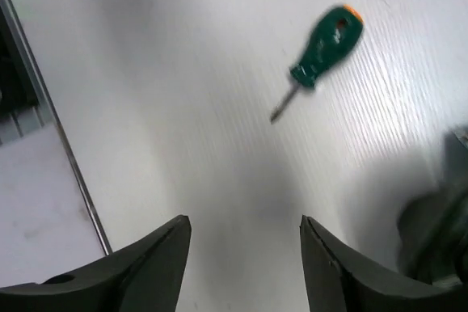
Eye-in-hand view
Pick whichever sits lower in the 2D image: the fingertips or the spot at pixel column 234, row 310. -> the spot at pixel column 234, row 310
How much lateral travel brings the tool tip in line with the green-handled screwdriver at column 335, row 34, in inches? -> 2.3 inches to the right
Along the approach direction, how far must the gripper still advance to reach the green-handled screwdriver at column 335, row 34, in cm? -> ~14.0 centimeters
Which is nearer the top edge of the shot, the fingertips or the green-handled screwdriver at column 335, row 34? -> the green-handled screwdriver at column 335, row 34
